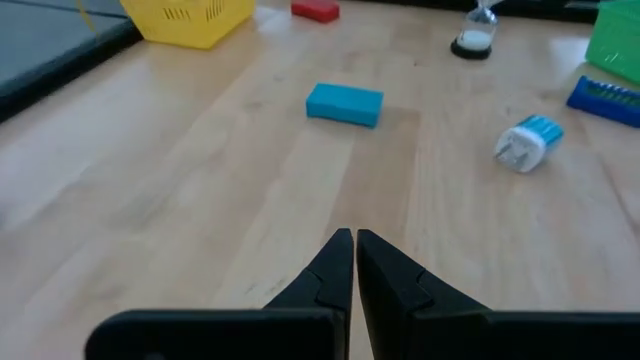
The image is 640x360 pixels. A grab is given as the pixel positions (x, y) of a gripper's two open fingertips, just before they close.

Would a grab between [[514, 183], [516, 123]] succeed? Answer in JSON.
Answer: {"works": true}

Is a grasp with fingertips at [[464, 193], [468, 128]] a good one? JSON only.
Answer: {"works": false, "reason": "misses"}

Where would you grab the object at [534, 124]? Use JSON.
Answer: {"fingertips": [[470, 136], [567, 185]]}

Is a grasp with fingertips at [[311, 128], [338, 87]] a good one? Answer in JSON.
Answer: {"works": true}

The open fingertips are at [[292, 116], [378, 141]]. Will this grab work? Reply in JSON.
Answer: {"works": false, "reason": "slips"}

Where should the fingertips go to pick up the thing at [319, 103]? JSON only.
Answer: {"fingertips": [[302, 104], [386, 124]]}

